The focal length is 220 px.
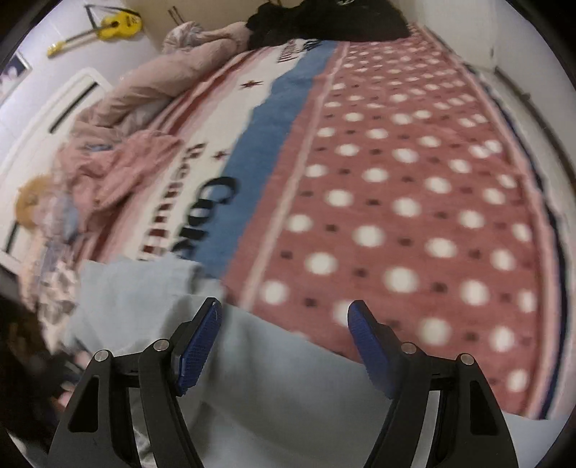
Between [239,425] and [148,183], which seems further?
[148,183]

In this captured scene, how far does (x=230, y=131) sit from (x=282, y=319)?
278 mm

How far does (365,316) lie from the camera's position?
3.74 inches

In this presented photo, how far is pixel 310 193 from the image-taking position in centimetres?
19.4

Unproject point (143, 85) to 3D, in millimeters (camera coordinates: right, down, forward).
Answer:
(-456, -524, 476)

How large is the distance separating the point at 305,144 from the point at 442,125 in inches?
6.60

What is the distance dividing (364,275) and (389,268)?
1.9 cm

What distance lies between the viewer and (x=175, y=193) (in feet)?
0.906

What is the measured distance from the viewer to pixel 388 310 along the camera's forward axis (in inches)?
5.05

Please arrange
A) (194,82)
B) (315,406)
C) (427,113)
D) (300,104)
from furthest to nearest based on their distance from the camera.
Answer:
(194,82), (300,104), (427,113), (315,406)

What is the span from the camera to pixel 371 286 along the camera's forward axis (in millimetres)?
140

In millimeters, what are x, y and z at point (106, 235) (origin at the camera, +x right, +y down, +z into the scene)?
(-322, -17, 310)

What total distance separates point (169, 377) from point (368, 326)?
83mm

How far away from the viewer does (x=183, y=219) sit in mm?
245

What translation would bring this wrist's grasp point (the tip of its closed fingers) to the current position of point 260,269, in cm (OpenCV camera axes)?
(-1.9, -1.7, 4.7)

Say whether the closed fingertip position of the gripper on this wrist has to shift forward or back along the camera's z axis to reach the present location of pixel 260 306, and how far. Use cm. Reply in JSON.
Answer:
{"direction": "forward", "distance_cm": 3.2}

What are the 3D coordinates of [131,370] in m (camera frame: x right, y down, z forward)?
(-0.058, 0.048, 0.060)

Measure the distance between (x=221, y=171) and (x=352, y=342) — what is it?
0.236 metres

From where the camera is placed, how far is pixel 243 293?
0.562 ft

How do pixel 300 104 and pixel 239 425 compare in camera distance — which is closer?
pixel 239 425

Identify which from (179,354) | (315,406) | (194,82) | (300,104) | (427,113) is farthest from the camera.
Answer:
(194,82)

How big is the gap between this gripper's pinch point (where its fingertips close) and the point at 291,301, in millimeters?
26

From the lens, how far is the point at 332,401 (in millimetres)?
107

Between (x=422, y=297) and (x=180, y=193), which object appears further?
(x=180, y=193)

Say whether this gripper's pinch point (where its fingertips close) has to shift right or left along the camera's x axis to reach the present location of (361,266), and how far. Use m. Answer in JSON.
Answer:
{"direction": "right", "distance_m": 0.054}

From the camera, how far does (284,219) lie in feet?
0.625

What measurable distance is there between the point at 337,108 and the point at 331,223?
0.174 m
